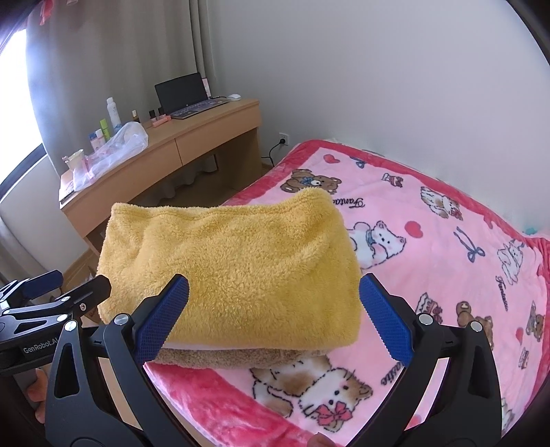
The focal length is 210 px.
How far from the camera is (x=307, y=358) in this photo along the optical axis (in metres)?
0.372

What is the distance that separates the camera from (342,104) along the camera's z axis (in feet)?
3.577

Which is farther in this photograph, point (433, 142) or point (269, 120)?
point (269, 120)

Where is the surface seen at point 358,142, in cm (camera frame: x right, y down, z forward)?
(54.3, -46.1, 117.4)

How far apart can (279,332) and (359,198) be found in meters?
0.574

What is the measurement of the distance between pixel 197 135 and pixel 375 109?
37.81 inches

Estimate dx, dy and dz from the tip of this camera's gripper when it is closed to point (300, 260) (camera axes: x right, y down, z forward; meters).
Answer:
(0.045, 0.034, 0.202)

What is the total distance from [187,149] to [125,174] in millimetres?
297

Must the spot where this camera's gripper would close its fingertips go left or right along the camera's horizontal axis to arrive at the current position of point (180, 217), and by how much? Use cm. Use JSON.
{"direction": "left", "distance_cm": 17.6}

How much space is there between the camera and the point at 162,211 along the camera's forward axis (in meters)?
0.385

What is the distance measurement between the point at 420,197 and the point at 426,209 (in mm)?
68

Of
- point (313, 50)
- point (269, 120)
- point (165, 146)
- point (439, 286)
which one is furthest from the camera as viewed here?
point (269, 120)

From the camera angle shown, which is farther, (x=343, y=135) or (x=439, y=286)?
(x=343, y=135)

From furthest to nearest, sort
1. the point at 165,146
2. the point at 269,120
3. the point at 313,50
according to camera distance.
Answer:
the point at 269,120, the point at 313,50, the point at 165,146

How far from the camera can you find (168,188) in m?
1.605

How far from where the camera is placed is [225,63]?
4.643ft

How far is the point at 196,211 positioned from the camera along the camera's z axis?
400mm

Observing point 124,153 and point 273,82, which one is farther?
point 273,82

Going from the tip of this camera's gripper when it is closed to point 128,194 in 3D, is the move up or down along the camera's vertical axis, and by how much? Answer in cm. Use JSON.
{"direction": "up", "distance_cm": 12.5}

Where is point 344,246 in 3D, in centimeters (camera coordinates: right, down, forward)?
(13.1, 5.4, 35.8)

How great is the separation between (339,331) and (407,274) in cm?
33.9

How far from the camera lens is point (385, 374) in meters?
0.312

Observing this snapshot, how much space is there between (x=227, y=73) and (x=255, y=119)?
871 mm

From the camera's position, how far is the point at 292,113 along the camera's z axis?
1363 mm

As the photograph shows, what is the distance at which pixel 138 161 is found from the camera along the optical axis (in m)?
0.671

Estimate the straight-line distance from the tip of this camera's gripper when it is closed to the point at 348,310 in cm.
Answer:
24.8

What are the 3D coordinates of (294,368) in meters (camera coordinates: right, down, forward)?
(0.049, 0.321, 0.358)
